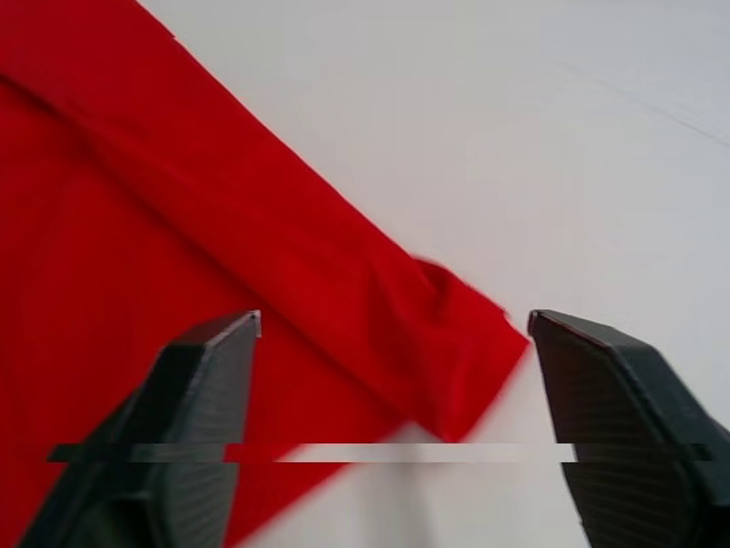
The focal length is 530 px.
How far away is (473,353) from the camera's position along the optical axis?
16.7 cm

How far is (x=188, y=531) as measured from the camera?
66mm

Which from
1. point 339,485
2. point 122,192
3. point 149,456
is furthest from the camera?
point 122,192

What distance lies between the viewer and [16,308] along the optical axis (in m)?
0.17

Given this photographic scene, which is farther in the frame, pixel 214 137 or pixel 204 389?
pixel 214 137

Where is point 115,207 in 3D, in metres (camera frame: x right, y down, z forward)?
(-0.102, -0.028, 0.216)

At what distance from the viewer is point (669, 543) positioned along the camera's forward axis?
6.1 cm

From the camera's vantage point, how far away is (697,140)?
0.931 feet

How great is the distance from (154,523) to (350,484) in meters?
0.09

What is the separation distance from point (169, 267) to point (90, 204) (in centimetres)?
5.2

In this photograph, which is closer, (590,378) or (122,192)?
(590,378)

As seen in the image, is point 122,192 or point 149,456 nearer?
point 149,456

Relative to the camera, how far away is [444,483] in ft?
0.48

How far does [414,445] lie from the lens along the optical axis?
0.499 feet

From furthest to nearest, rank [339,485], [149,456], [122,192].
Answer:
[122,192]
[339,485]
[149,456]

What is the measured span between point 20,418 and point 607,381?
0.15 m

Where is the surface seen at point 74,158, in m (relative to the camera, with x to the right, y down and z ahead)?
(-0.132, -0.052, 0.238)

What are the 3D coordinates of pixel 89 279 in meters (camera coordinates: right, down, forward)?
(-0.098, 0.002, 0.187)

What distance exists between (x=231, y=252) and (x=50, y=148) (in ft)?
0.38

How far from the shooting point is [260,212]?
21.1cm

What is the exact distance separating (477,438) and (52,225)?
17.8 centimetres

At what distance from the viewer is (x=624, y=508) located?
0.07m

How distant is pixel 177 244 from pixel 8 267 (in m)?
0.06
